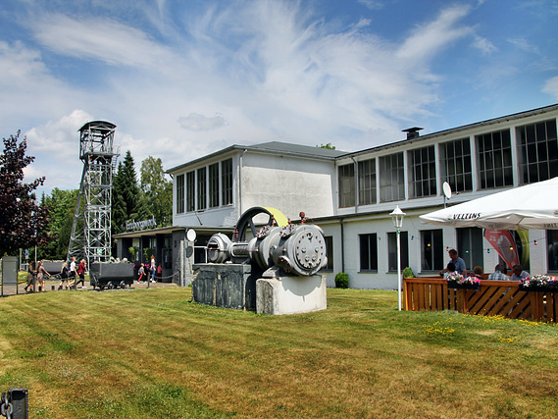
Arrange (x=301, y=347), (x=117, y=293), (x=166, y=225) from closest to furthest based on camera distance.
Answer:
1. (x=301, y=347)
2. (x=117, y=293)
3. (x=166, y=225)

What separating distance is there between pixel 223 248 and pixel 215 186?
1862 centimetres

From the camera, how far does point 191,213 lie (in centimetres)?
3631

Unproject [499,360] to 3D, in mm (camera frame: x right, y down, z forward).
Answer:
(3110, 2130, 7144)

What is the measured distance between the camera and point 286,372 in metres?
6.93

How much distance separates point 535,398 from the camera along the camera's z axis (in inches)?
218

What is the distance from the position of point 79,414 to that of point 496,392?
15.3ft

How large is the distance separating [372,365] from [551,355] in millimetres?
2593

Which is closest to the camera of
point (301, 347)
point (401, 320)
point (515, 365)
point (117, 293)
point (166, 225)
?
point (515, 365)

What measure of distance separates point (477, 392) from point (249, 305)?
27.7ft

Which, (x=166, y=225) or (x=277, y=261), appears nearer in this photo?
(x=277, y=261)

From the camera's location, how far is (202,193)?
35177 mm

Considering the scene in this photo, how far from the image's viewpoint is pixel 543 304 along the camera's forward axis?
9.90m

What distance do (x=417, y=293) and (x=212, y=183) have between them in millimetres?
23512

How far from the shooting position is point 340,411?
17.4 ft

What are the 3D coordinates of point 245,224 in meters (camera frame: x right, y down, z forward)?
(-1.08, 0.47, 16.17)

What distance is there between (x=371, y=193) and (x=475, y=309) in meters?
21.3

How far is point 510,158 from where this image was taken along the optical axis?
24360 millimetres

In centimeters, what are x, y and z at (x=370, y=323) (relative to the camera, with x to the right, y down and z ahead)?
(195, 243, 1076)

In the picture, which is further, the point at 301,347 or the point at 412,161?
the point at 412,161

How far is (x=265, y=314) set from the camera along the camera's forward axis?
1271 cm

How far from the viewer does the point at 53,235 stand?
2202 cm
